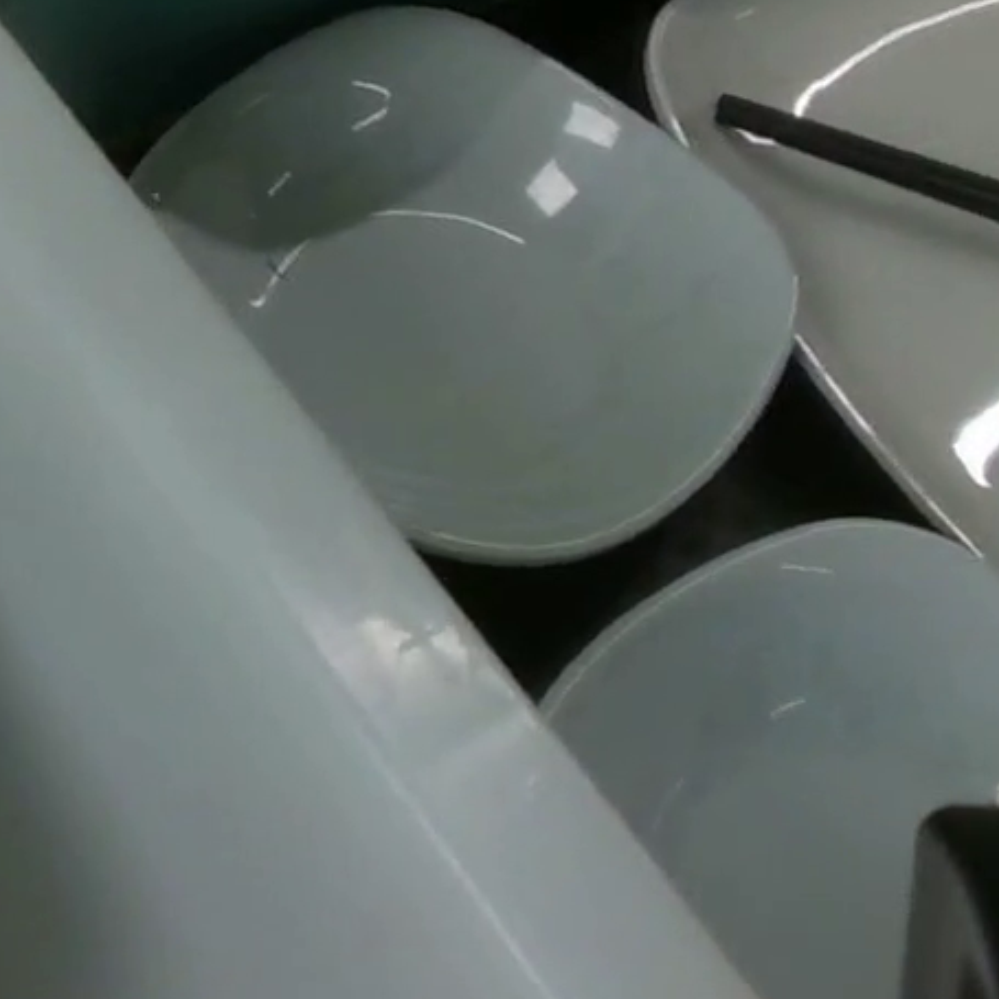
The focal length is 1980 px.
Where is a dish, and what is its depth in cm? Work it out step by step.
Position in the image: (506, 286)
Endpoints: (309, 34), (681, 498)
Span in pixels = √((681 − 309)² + (498 − 34)²) = 595 px
Physical span ≈ 12.6 cm
Depth = focal length × physical span / span in pixels = 1980 × 12.6 / 595 = 41.9 cm
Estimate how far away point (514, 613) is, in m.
0.374
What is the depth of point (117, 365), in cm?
22.2
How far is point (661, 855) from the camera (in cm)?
35.0
